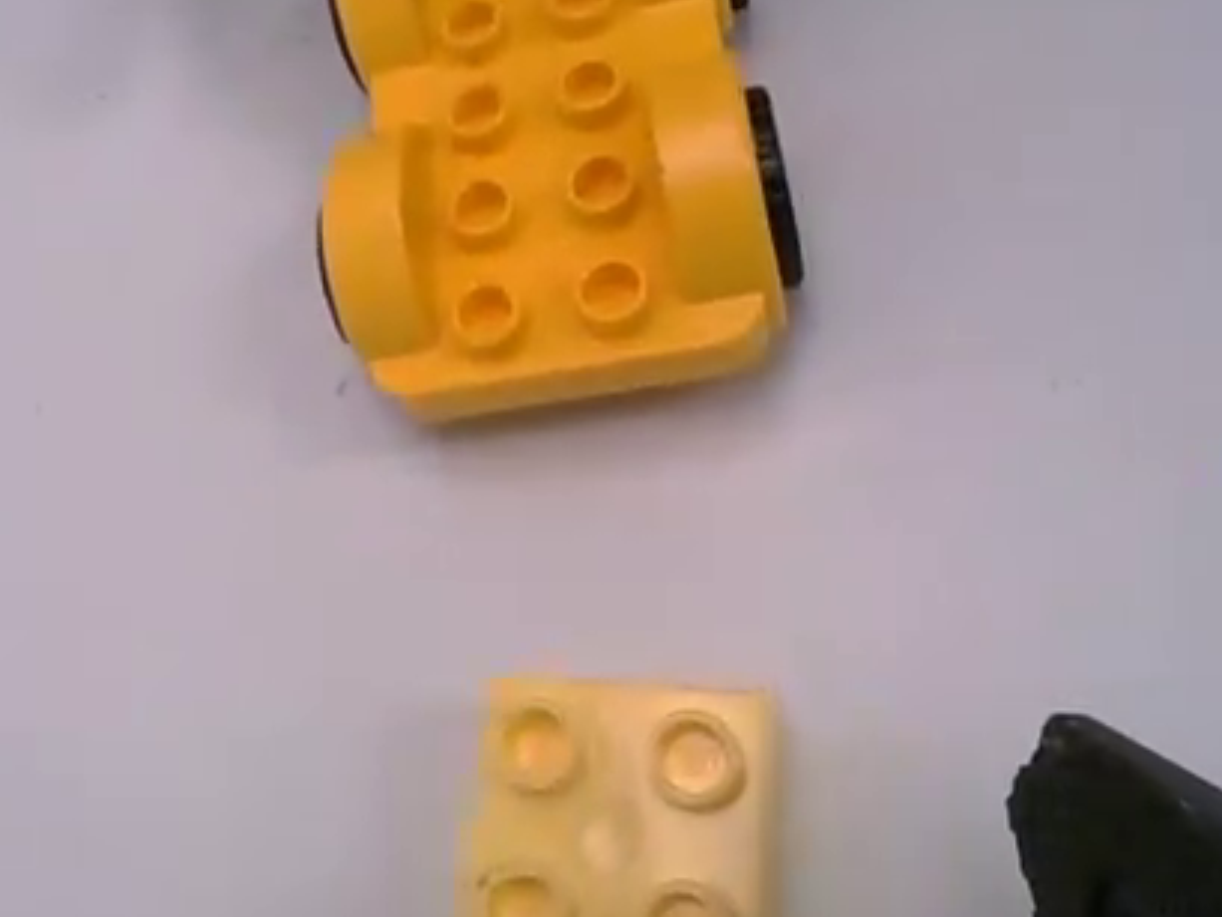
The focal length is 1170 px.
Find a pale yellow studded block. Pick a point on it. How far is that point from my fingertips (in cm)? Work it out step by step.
Where the fingertips would meet: at (450, 778), depth ≈ 9.5 cm
Pale yellow studded block: at (613, 915), depth ≈ 11.5 cm
Forward = object depth − fingertip depth = 11.5 − 9.5 = 2.0 cm
Right of the fingertips ≈ 1.6 cm
Down from the fingertips ≈ 2.1 cm
Total distance = √(forward² + right² + down²) = √(2.0² + 1.6² + 2.1²) = 3.3 cm
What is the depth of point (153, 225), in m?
0.204
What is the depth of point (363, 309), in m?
0.151
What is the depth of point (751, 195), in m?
0.136
